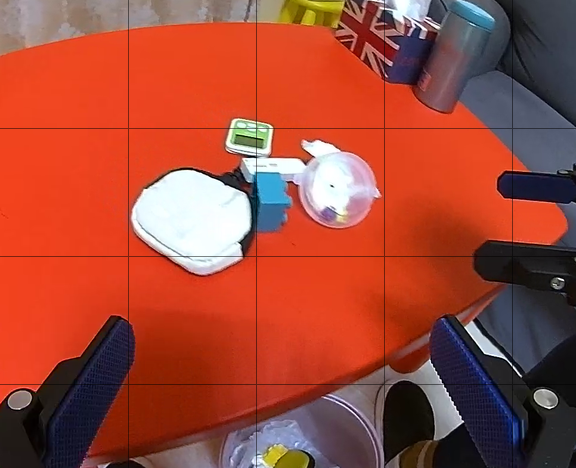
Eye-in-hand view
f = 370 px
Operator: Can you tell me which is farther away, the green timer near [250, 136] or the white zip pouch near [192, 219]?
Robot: the green timer
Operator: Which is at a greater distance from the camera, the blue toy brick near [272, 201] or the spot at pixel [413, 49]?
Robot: the spot at pixel [413, 49]
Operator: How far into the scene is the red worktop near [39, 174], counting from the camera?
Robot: 10.0 inches
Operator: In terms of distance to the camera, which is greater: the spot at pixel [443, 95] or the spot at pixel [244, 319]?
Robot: the spot at pixel [443, 95]
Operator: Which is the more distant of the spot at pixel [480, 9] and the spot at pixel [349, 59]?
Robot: the spot at pixel [349, 59]
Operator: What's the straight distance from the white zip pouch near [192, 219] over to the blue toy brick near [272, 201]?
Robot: 2.2 inches
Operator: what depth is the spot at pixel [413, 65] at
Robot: 18.6 inches
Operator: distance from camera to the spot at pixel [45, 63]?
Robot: 14.2 inches
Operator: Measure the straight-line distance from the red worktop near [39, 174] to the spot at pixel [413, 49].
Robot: 18.9 inches
